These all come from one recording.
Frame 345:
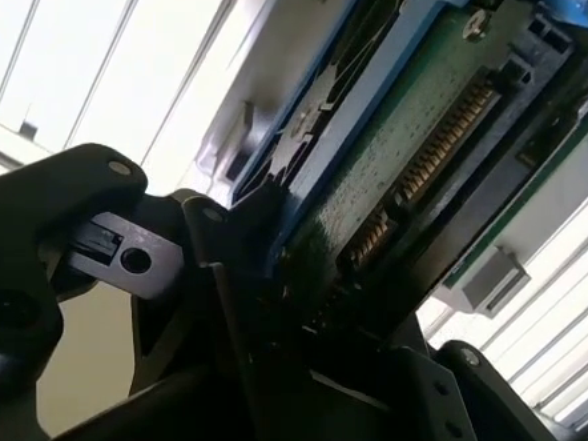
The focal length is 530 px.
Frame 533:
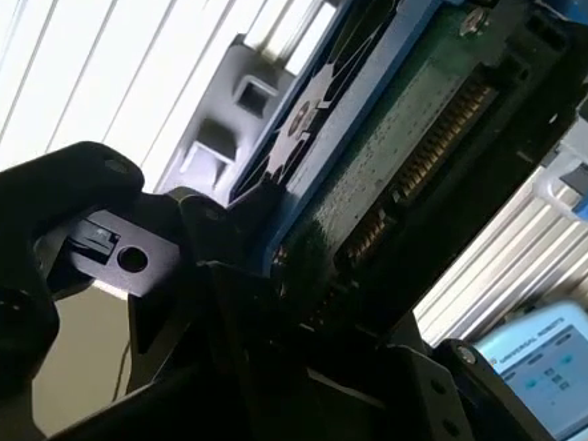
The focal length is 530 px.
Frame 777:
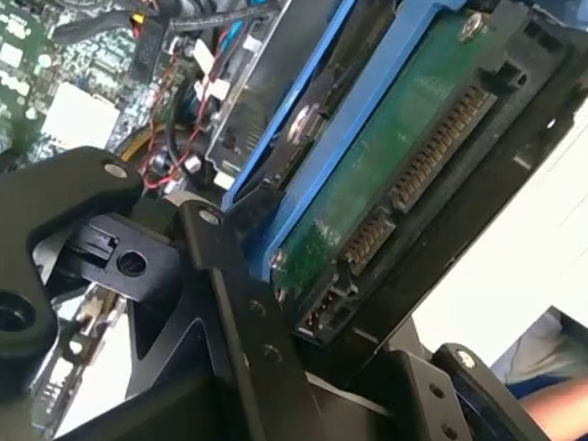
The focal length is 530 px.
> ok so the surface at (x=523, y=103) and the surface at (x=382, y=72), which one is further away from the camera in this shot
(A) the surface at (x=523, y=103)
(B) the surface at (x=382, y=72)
(B) the surface at (x=382, y=72)
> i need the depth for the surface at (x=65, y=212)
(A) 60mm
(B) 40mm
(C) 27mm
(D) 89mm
(D) 89mm
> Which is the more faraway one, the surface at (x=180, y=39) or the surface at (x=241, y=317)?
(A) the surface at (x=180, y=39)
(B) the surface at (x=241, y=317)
(A) the surface at (x=180, y=39)
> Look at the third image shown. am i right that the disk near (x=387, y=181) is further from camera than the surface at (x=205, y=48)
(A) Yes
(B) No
(B) No
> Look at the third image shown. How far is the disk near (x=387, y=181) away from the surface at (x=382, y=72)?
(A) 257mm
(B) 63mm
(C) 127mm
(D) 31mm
(D) 31mm
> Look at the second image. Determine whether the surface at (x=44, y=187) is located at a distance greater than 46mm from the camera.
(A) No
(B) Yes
(B) Yes
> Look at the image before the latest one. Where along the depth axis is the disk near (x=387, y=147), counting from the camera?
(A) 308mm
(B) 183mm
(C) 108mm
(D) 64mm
(C) 108mm
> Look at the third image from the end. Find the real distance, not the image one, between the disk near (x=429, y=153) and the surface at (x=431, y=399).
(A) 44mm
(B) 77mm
(A) 44mm
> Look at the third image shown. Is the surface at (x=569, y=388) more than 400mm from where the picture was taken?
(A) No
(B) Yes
(B) Yes
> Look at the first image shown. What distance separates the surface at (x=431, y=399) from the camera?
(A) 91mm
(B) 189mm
(A) 91mm
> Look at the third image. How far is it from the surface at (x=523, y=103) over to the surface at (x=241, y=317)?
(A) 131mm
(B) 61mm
(B) 61mm
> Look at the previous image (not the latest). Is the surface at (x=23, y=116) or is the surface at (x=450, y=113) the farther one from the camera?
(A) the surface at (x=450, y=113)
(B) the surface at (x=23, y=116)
(B) the surface at (x=23, y=116)
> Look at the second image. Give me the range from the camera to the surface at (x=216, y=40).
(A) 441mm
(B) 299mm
(A) 441mm
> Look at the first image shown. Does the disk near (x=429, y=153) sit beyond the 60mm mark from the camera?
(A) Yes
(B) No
(A) Yes
